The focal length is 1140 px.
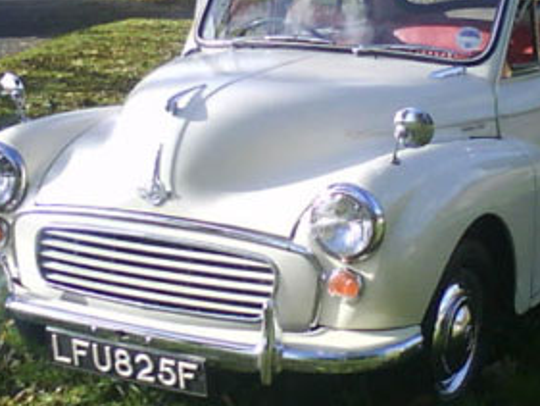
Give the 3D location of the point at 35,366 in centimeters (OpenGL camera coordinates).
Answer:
(-90, -62, -446)

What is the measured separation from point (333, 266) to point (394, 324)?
0.27 meters

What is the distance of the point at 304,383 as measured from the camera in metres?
3.74

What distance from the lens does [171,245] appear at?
3.71m

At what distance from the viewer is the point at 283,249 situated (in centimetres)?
356

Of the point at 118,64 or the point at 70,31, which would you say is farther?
the point at 70,31

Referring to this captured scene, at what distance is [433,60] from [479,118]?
1.15 feet

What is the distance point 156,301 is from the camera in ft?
12.3

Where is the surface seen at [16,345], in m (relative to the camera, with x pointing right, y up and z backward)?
(-1.02, -0.57, -4.67)

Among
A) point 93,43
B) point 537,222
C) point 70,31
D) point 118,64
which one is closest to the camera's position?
point 537,222

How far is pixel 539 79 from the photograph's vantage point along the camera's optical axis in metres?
4.72

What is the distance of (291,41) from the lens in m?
4.82

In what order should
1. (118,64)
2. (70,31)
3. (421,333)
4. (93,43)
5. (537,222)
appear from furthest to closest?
(70,31)
(93,43)
(118,64)
(537,222)
(421,333)

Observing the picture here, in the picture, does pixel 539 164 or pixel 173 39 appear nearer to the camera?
pixel 539 164

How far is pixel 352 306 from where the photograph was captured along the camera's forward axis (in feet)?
11.6

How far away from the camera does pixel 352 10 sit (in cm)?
481

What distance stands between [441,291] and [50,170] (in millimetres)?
1499

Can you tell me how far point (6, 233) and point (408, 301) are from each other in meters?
1.51

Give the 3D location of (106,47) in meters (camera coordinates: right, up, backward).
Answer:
(-2.08, 2.00, -14.63)

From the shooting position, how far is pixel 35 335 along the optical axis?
3.99 m

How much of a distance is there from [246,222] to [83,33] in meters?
13.6

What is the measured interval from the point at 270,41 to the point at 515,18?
3.45ft

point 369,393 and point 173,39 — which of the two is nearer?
point 369,393
